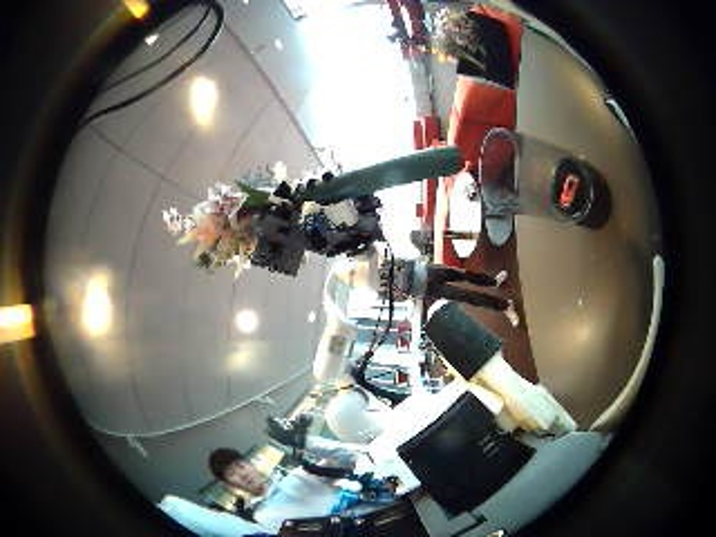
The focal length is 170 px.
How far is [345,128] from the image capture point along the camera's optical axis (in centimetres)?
342.1

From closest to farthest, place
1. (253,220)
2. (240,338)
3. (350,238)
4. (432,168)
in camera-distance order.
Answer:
(432,168), (253,220), (350,238), (240,338)

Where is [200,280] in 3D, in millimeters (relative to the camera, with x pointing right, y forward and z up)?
(-1445, 1254, -154)

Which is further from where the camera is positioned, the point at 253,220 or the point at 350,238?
the point at 350,238

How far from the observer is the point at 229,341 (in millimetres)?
1506

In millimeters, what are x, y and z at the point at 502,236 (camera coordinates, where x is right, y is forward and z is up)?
(1479, 1297, 282)

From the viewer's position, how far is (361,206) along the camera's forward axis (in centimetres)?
27.0

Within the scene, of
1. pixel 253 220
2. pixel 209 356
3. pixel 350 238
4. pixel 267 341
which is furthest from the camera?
pixel 267 341

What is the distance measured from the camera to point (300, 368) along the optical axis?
2798mm

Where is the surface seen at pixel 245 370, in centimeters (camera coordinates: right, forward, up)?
(-132.0, 164.0, -130.4)

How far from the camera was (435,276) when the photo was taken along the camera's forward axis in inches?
58.74

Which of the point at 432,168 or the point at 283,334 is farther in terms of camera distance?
the point at 283,334

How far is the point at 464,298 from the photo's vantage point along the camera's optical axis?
1373mm

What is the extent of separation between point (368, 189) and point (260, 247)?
15.5 centimetres

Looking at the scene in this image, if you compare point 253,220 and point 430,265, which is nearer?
point 253,220

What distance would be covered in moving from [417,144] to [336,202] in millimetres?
4560

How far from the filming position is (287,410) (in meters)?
2.265

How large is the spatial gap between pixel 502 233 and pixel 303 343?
3386mm

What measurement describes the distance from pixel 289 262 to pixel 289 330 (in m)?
2.749

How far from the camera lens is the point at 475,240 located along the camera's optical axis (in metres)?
1.266

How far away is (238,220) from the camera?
26.8 centimetres

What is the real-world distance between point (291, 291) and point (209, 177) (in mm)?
1993

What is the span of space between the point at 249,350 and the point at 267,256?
2236mm
